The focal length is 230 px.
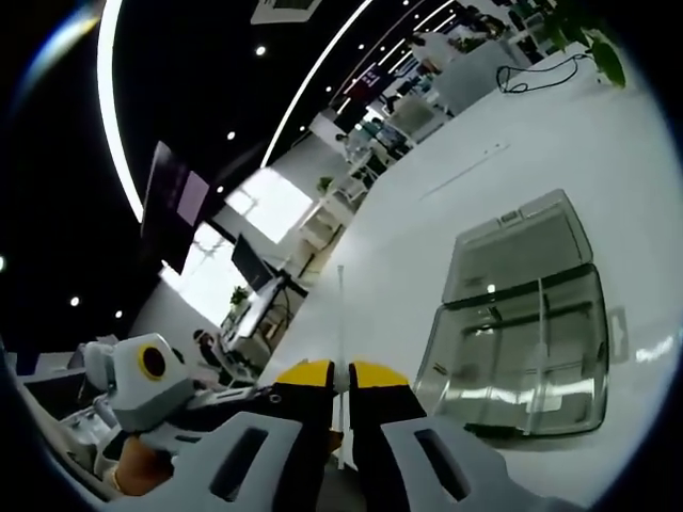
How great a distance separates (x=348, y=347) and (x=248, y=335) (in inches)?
20.04

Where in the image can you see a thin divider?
(339, 321)

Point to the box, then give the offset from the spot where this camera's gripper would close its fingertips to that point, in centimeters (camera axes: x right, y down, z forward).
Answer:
(523, 321), offset (16.3, -0.6, 2.7)

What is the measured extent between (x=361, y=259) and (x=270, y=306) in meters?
0.40

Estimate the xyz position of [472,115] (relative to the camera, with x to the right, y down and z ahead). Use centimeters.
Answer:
(49.0, -54.9, 61.6)

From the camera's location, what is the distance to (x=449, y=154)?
566 mm

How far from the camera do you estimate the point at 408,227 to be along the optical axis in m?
0.50

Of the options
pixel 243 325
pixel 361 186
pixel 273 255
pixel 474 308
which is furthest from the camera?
pixel 273 255

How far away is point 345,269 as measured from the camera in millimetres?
671

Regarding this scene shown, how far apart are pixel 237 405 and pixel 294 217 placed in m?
5.34

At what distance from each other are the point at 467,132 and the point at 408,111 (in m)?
1.43

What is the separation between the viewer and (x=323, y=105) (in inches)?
192.64

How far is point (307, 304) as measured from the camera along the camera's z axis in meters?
0.73

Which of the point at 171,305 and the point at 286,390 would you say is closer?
the point at 286,390

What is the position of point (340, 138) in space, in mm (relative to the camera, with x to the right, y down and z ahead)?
(-32, -2428, 3999)

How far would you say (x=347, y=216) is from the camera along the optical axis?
3954 millimetres

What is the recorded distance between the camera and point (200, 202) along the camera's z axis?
2.304 ft

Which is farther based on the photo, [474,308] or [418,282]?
[418,282]

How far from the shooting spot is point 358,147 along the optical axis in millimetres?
3821
